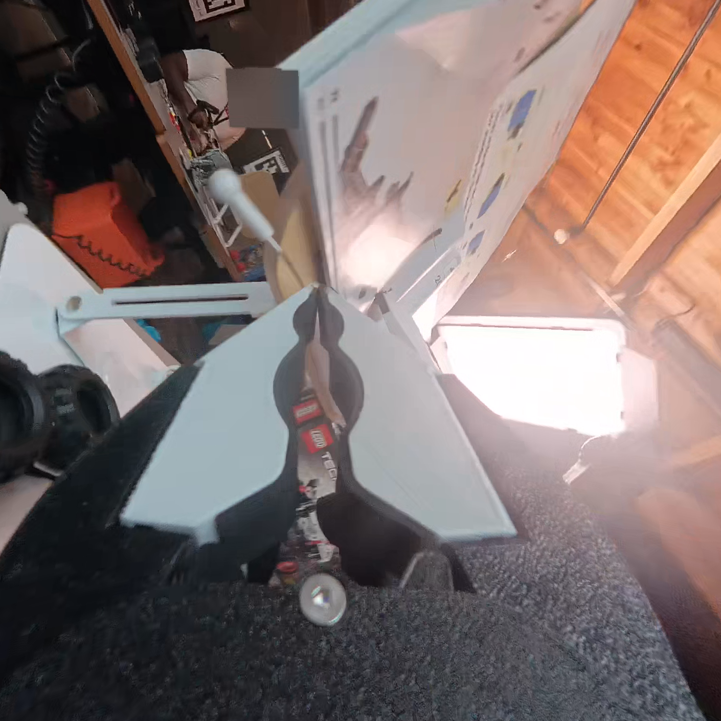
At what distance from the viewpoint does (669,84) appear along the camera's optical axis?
8.329 ft

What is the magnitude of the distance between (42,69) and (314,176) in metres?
2.358

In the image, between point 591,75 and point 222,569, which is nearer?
point 222,569

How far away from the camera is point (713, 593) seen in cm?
381.0

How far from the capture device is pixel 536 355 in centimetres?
67.1

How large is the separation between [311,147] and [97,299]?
0.613 ft

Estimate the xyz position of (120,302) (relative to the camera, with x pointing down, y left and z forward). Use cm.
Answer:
(-3.7, 15.1, 23.9)

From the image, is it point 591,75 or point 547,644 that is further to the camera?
point 591,75

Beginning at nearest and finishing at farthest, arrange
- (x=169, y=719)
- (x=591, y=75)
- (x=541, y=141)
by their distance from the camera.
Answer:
(x=169, y=719) < (x=541, y=141) < (x=591, y=75)

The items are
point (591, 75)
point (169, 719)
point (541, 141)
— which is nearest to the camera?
point (169, 719)

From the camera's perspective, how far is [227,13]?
1.886m

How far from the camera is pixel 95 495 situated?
65 mm

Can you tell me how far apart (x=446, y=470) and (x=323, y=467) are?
421 millimetres

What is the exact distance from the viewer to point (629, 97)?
283.2cm

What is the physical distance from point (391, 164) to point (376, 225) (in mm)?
30

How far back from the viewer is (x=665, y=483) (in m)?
3.821

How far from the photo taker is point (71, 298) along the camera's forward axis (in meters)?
0.237

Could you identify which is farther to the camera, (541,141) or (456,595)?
(541,141)

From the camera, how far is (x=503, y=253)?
15.402ft

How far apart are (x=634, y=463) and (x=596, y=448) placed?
18 mm

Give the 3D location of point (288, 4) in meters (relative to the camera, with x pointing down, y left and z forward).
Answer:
(-2.636, 0.547, 2.811)

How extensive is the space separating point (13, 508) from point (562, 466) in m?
0.741

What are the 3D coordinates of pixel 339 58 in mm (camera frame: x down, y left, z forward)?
(-88, 7, 114)
